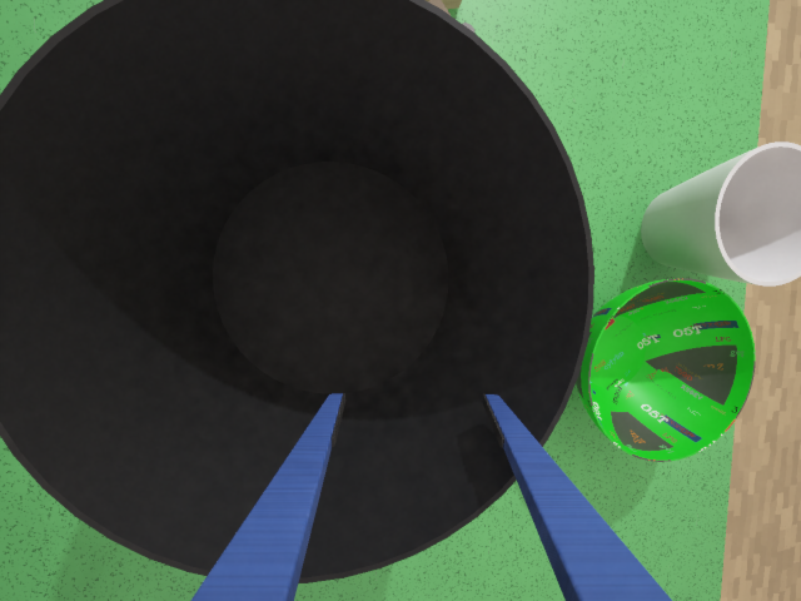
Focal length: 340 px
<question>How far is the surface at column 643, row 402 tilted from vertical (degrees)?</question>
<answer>39</answer>
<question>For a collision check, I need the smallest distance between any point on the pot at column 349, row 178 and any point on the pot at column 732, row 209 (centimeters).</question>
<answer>16.8</answer>
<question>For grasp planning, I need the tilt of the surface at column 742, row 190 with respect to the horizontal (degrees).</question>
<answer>78</answer>
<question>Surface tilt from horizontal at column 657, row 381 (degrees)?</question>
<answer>50</answer>
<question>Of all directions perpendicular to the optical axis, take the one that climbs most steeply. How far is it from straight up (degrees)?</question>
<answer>81</answer>
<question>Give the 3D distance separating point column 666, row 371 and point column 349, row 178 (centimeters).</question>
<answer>33.8</answer>
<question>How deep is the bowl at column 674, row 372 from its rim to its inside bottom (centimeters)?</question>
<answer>6.3</answer>
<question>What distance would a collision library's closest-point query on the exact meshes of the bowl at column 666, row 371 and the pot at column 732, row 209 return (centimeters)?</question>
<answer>1.1</answer>
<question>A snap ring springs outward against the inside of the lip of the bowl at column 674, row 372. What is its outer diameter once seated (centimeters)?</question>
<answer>14.2</answer>
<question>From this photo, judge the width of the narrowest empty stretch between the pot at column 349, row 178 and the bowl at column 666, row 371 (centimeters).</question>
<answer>9.0</answer>
